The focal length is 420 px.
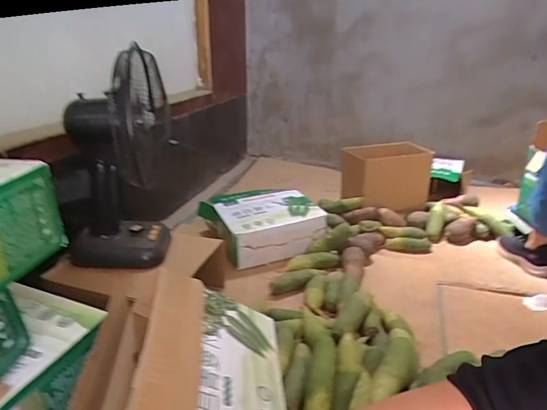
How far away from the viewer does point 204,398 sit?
63.3cm

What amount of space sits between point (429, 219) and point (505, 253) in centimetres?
31.0

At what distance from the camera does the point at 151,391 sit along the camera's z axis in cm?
58.4

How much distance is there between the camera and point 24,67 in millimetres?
1052

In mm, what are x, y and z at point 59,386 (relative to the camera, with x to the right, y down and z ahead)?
(-337, 285, 656)

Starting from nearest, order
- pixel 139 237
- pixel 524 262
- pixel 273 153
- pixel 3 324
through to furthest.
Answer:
pixel 3 324, pixel 139 237, pixel 524 262, pixel 273 153

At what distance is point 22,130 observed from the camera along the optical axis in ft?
3.864

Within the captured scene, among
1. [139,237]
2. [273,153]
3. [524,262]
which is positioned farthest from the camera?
[273,153]

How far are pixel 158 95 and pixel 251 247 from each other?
0.572 meters

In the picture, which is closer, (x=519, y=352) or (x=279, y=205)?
(x=519, y=352)

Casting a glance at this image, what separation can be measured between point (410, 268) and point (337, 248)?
26.3cm

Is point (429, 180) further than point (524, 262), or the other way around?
point (429, 180)

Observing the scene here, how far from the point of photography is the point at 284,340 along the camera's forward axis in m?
1.008

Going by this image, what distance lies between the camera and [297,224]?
1.483 metres

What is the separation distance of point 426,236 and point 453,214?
24.0cm

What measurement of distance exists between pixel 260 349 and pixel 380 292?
0.581 m

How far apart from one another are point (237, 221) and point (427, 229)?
799 mm

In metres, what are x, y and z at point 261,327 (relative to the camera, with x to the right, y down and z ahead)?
(-0.025, 0.256, 0.871)

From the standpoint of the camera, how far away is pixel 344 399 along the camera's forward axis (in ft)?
2.642

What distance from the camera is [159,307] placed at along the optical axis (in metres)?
0.720

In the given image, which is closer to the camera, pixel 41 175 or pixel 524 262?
pixel 41 175

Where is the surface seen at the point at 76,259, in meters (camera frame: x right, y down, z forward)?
(-0.524, 0.144, 1.111)

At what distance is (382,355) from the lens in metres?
0.893
